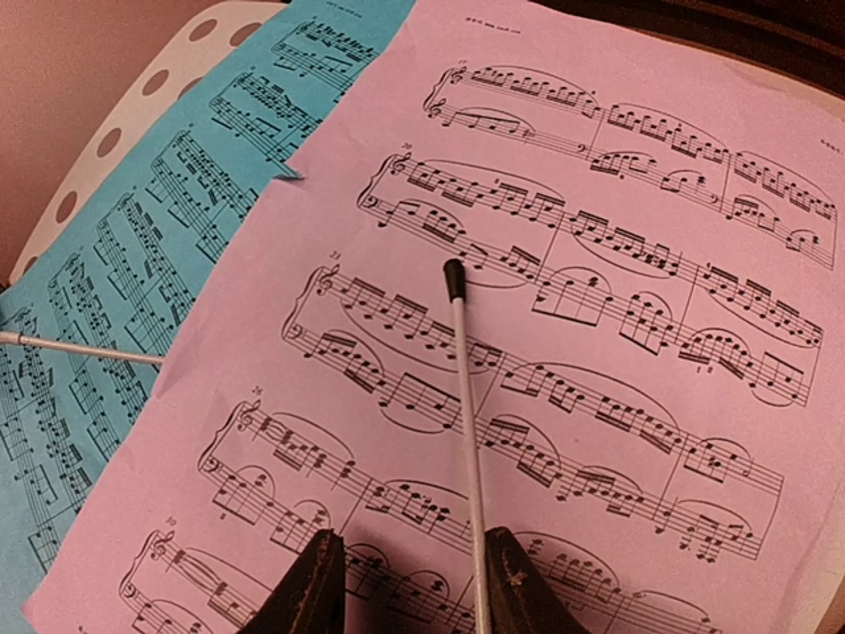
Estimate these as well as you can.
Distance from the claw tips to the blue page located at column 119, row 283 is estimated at 15 cm.
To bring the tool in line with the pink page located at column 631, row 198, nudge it right.
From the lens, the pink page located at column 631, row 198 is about 11 cm away.
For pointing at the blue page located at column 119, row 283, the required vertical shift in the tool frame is up.
